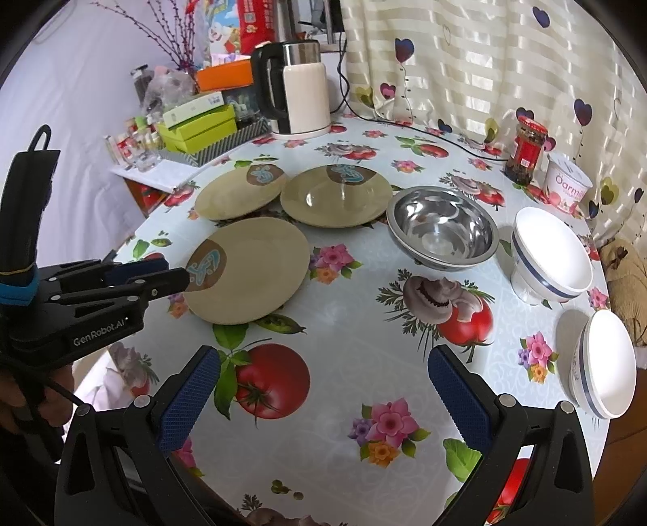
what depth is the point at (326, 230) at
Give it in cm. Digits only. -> 29.9
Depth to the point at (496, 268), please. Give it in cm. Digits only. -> 24.1
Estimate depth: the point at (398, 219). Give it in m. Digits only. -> 0.261
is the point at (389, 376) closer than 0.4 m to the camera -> Yep
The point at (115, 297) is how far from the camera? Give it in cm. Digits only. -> 10.4
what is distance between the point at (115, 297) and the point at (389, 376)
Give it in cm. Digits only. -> 20.3
